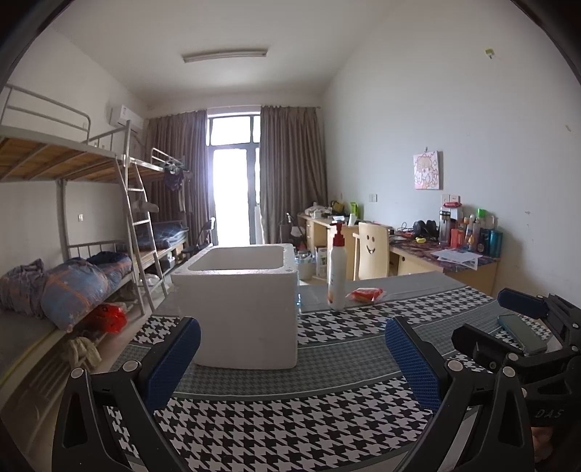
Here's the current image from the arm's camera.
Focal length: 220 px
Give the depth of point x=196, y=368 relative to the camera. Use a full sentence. Point x=196, y=368 is at a depth of 11.9in.
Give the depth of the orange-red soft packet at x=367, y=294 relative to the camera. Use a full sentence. The orange-red soft packet at x=367, y=294 is at a depth of 20.7in.
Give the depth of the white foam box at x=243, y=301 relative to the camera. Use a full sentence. The white foam box at x=243, y=301 is at a depth of 11.0in.
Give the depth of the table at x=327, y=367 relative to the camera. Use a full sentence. The table at x=327, y=367 is at a depth of 12.4in.
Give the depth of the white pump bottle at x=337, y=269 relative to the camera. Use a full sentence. The white pump bottle at x=337, y=269 is at a depth of 18.9in.
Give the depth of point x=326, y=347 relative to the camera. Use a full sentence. Point x=326, y=347 is at a depth of 14.5in.
